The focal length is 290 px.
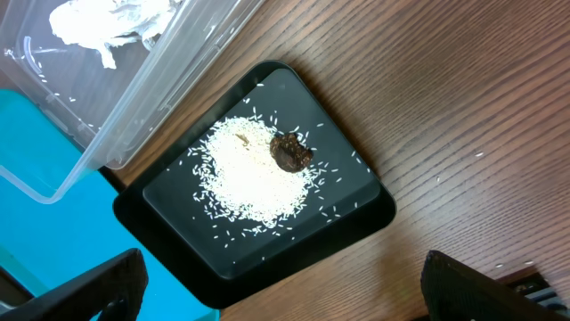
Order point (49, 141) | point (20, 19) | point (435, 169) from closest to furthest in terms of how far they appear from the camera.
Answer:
point (435, 169), point (20, 19), point (49, 141)

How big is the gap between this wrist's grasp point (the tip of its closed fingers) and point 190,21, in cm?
17.1

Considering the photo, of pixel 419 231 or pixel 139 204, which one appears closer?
pixel 419 231

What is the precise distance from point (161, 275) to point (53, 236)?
0.180m

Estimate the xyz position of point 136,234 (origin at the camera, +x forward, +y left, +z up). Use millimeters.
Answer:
(341, 173, -90)

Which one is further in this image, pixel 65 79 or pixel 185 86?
pixel 65 79

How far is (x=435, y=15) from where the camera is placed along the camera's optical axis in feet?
0.764

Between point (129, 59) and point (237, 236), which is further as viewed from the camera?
point (237, 236)

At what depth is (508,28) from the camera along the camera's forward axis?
0.742 feet

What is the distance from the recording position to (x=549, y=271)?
29.4cm

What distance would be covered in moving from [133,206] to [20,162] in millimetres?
185

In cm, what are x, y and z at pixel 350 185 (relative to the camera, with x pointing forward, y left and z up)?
(30.2, -7.1, -2.7)

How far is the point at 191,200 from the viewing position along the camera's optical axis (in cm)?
35.1

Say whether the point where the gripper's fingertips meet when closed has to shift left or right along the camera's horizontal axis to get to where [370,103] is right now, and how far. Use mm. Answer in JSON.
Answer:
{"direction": "right", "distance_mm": 82}

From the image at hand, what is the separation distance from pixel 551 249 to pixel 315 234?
23.4 cm

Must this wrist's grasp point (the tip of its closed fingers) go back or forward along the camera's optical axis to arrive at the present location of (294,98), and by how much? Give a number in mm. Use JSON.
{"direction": "forward", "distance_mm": 184}

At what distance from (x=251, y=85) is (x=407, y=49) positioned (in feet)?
0.471

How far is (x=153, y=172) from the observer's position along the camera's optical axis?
13.62 inches

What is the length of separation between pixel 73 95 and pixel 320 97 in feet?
0.912

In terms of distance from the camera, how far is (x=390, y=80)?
0.258 meters

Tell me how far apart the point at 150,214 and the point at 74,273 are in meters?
0.219

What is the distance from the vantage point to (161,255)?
35.1cm

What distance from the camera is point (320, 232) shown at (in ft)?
1.077

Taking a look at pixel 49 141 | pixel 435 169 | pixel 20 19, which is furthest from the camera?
pixel 49 141

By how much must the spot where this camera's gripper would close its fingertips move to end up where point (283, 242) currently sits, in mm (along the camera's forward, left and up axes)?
(253, -2, -66)

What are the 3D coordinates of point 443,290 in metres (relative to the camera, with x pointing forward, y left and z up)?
(0.083, -0.047, -0.038)

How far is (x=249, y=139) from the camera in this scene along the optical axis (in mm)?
304
